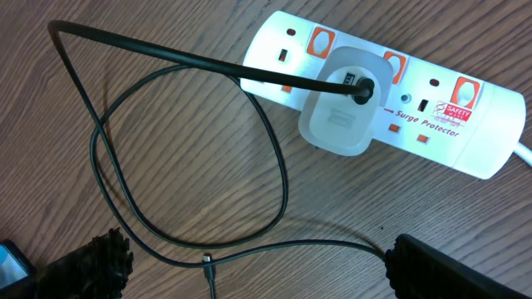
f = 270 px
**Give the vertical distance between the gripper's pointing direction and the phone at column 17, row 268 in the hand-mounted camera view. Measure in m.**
down by 0.200 m

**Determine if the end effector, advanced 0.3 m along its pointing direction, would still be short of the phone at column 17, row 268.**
no

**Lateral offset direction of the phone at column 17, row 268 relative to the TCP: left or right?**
left

